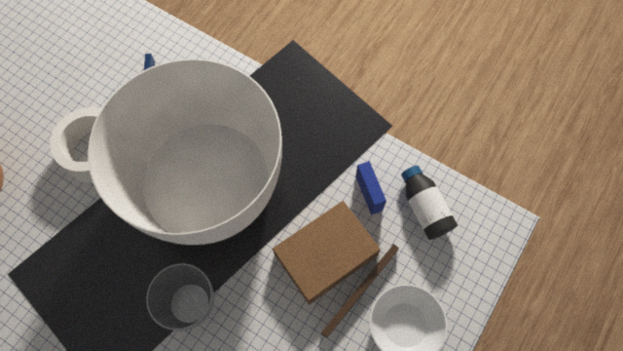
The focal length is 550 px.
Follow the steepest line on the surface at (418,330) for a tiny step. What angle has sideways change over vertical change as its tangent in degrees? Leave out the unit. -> 90
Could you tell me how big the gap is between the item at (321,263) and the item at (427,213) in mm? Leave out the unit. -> 72
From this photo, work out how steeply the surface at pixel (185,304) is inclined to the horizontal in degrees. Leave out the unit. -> 0
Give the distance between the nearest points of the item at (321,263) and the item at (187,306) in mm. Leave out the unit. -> 94
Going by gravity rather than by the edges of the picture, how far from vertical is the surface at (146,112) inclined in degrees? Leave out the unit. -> 11
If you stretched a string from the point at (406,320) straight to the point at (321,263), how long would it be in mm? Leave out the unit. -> 142
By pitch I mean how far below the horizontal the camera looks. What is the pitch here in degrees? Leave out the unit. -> 69
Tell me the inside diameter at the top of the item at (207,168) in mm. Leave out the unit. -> 242
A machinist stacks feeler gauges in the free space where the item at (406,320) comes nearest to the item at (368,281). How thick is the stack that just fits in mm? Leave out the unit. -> 21
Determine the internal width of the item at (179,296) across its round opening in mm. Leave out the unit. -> 82
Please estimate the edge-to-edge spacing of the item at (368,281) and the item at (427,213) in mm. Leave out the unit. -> 43
